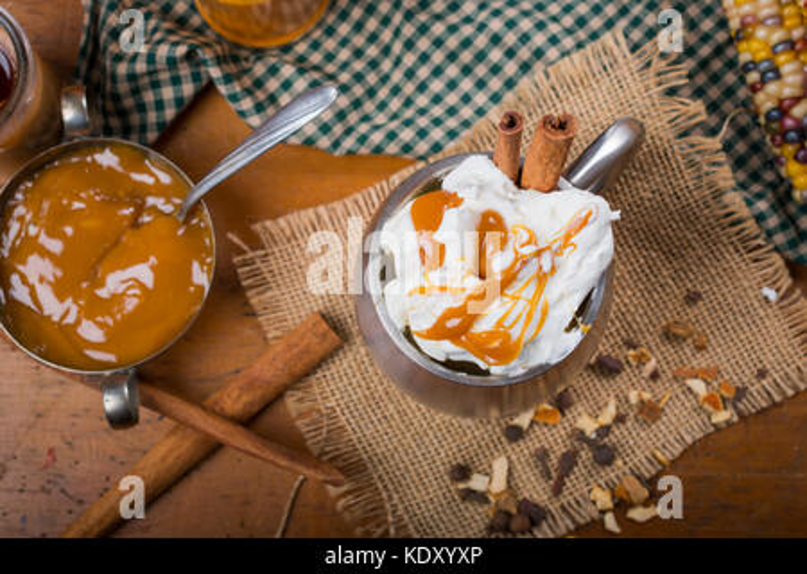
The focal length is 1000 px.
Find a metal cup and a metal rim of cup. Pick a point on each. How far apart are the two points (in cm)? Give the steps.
Metal cup: pixel (467, 384), depth: about 32.4 cm
Metal rim of cup: pixel (397, 334), depth: about 32.2 cm
Gap across the image: about 2.8 cm
Depth gap = 32.4 - 32.2 = 0.2 cm
Straight-line distance = sqrt(gap across the image^2 + depth gap^2) = sqrt(2.8^2 + 0.2^2) = 2.8 cm
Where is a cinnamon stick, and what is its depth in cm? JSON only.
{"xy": [223, 404], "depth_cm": 39.6}
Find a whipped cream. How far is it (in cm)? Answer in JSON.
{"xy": [495, 271], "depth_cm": 29.4}
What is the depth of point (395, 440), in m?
0.402
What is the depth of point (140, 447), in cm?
40.7
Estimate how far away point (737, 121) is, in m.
0.418
